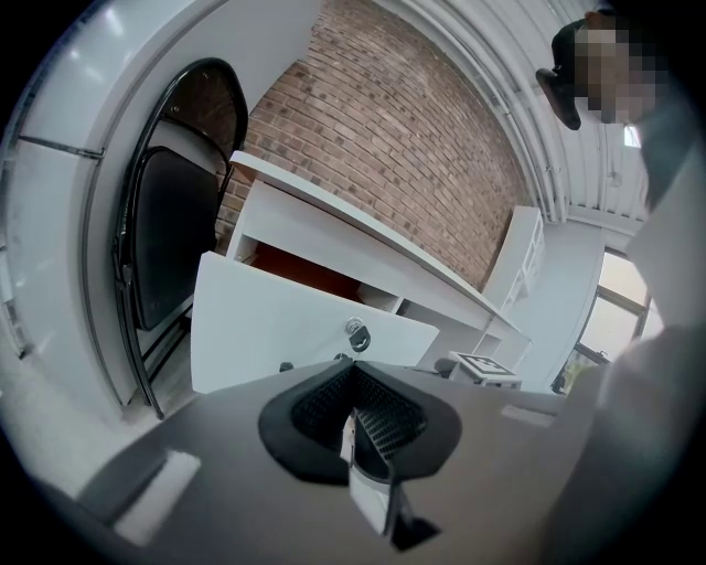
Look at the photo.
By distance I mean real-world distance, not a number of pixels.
The point at <255, 159> and the point at <491, 204> sit about 1.78 metres from each other.
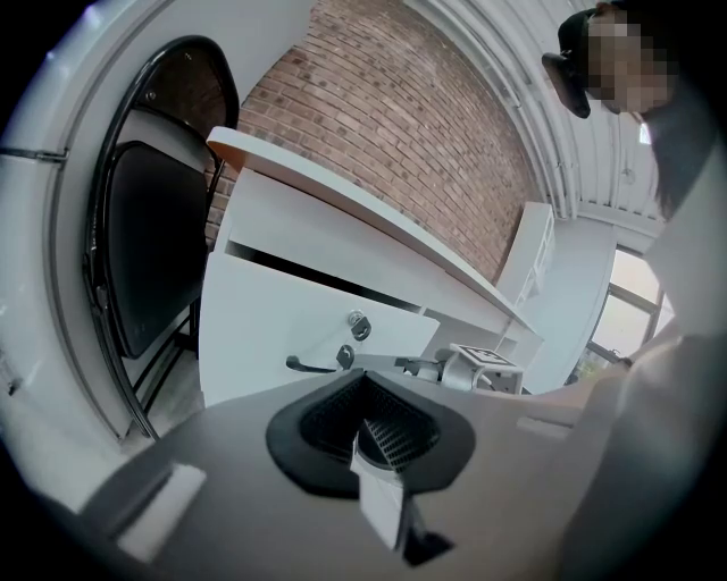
The point at <281, 241> and the point at <417, 369> sit about 0.20 metres from each other.
